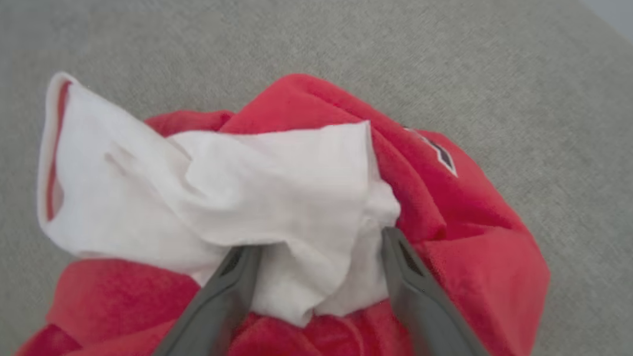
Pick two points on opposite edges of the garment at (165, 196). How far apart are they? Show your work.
Actual span ≈ 12.0 cm
Endpoints: (39, 176), (380, 231)
Span in the image = √((380 − 39)² + (231 − 176)²) = 345 px
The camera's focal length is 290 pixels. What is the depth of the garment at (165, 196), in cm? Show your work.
Depth = focal length × actual span / span in the image = 290 × 12.0 / 345 = 10.1 cm
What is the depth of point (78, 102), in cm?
9.5
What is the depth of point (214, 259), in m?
0.095
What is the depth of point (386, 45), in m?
0.172
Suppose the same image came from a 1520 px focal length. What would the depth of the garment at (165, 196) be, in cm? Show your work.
Depth = focal length × actual span / span in the image = 1520 × 12.0 / 345 = 52.9 cm
